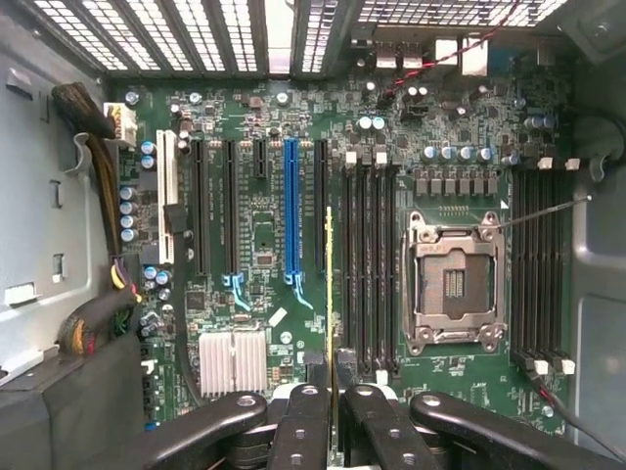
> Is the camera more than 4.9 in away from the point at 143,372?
yes
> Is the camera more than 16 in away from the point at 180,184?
no
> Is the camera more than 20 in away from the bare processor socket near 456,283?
no
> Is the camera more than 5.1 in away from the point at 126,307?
yes
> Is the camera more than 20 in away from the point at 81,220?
no
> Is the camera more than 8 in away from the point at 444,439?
no
